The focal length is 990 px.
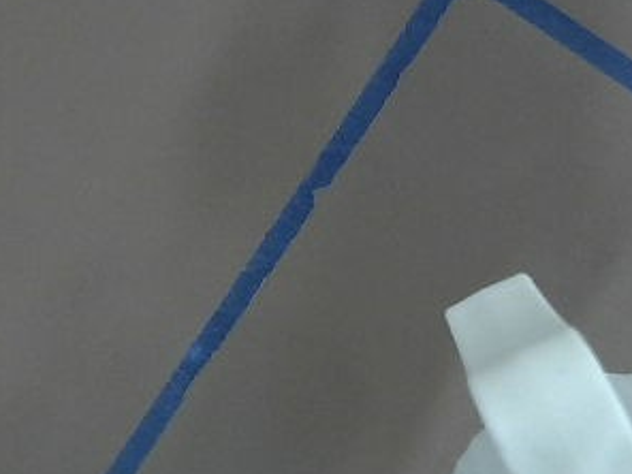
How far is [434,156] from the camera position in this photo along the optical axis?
1.235 feet

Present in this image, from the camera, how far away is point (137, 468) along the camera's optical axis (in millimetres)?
415

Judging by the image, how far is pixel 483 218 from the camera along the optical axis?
1.245 feet

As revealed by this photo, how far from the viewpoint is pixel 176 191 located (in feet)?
1.27

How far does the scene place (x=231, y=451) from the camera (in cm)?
41.0

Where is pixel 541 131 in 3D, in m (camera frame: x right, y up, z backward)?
(0.085, 0.040, -0.370)

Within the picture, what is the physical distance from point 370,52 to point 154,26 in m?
0.08

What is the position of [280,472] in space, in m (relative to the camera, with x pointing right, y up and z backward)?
(-0.014, -0.096, -0.410)

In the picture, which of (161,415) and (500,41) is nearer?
(500,41)

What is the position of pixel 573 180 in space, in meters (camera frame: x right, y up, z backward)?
(0.098, 0.022, -0.373)

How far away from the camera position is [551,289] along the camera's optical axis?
383mm

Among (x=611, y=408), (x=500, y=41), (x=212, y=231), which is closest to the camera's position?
(x=611, y=408)

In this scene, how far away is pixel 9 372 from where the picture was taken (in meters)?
0.41

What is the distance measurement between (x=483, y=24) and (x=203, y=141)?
0.12 m

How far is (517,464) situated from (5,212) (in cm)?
28.0

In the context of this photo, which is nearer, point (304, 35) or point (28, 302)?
point (304, 35)

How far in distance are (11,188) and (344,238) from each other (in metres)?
0.13

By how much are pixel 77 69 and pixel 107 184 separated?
45mm

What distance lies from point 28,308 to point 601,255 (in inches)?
8.89

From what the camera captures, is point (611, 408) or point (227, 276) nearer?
point (611, 408)

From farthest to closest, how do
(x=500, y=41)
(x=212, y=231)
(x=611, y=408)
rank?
(x=212, y=231) → (x=500, y=41) → (x=611, y=408)

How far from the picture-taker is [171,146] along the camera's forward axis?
0.39 metres

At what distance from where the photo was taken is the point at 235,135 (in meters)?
0.38
